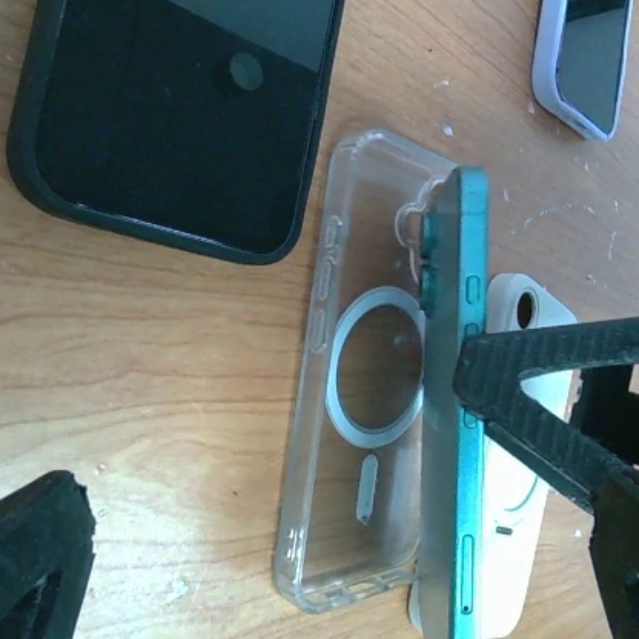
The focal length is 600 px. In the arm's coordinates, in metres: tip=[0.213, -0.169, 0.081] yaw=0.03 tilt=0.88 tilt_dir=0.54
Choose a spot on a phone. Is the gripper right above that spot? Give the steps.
Phone: pixel (172, 92)
Where the gripper would land: (123, 422)
Gap right in the image ≈ 0.007 m
Gap up in the image ≈ 0.078 m
Image right, in the arm's axes = (cos(yaw), sin(yaw)) = (cos(0.03), sin(0.03)) = (1.000, 0.030)
Image up, in the arm's axes = (-sin(yaw), cos(yaw)) = (-0.030, 1.000)
Move = gap right * image right + gap up * image up = 0.007 * (1.000, 0.030) + 0.078 * (-0.030, 1.000) = (0.005, 0.078) m
Goal = tip + move = (0.213, -0.169) + (0.005, 0.078) = (0.218, -0.091) m
Distance to move = sqrt(0.005^2 + 0.078^2) = 0.078 m
Lined up (within 0.02 m)? 0.078 >= 0.02, so no
